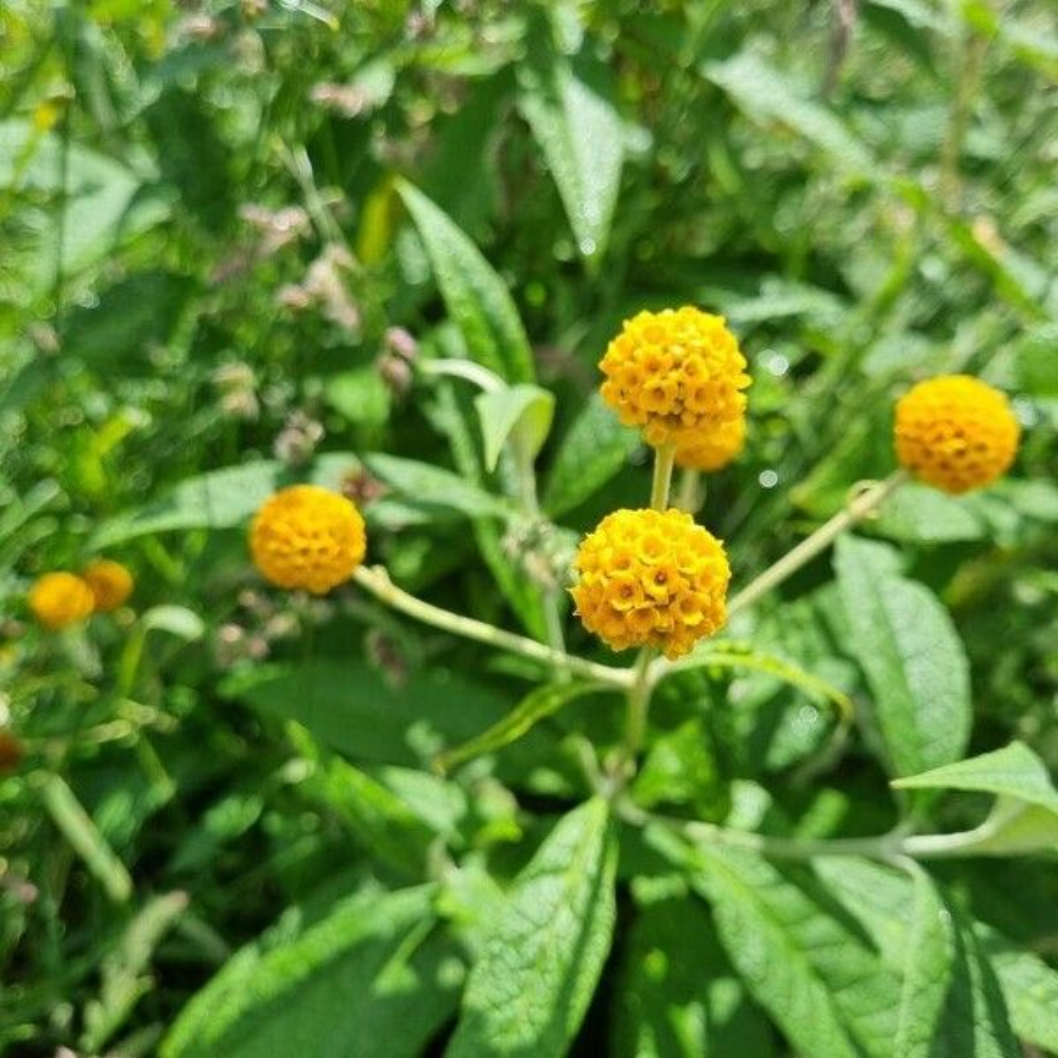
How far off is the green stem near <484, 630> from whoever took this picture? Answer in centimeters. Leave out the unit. 27.3
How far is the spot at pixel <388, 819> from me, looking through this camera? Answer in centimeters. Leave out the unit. 27.8
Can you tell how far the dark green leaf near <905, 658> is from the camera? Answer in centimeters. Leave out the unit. 28.7
